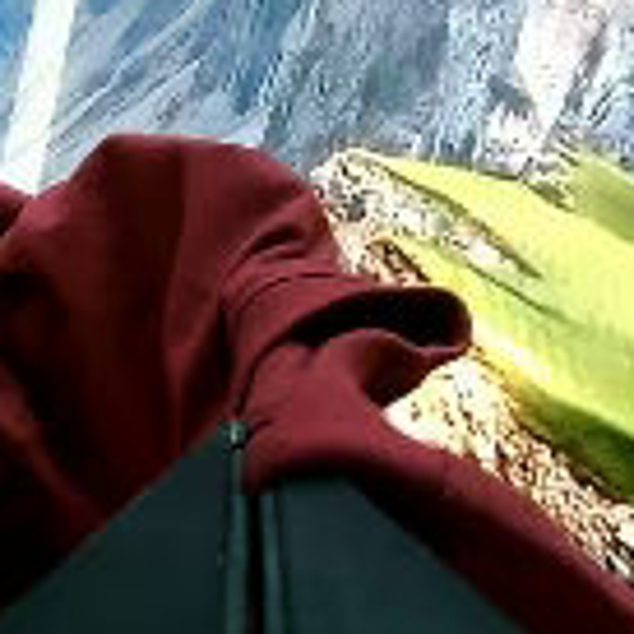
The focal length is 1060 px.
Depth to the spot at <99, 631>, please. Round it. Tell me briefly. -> The scene depth at the spot at <99, 631> is 4 inches.
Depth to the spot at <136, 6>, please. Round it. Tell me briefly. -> The scene depth at the spot at <136, 6> is 18 inches.
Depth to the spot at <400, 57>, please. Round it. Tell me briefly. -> The scene depth at the spot at <400, 57> is 15 inches.
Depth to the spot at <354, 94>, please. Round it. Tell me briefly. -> The scene depth at the spot at <354, 94> is 15 inches.
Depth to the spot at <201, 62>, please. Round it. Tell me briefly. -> The scene depth at the spot at <201, 62> is 17 inches.
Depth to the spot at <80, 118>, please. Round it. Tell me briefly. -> The scene depth at the spot at <80, 118> is 18 inches.
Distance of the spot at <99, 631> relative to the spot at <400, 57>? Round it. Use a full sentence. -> The spot at <99, 631> lies at a distance from the spot at <400, 57> of about 13 inches.
